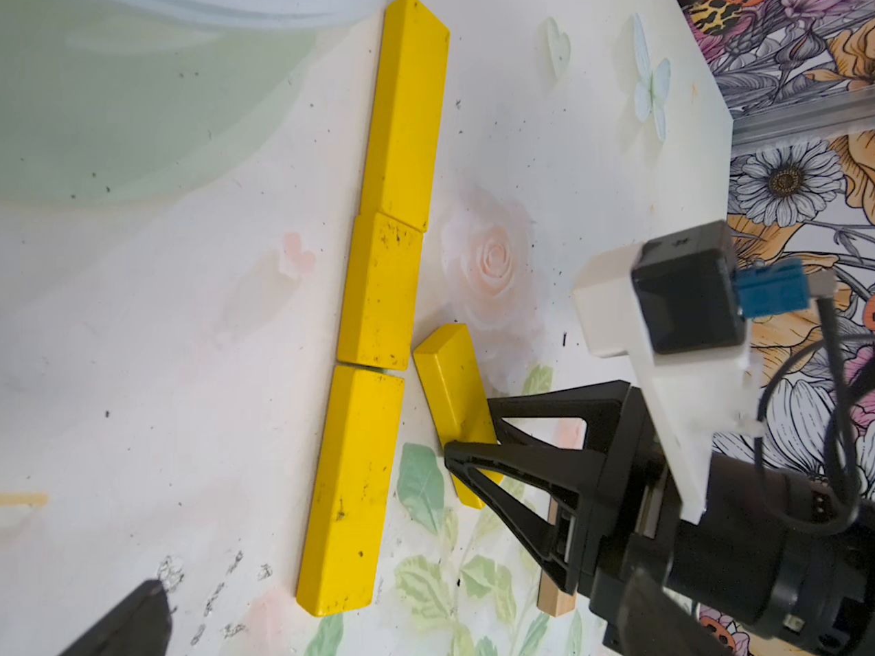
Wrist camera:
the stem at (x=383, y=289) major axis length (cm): 5.8
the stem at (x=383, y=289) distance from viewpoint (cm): 18.9
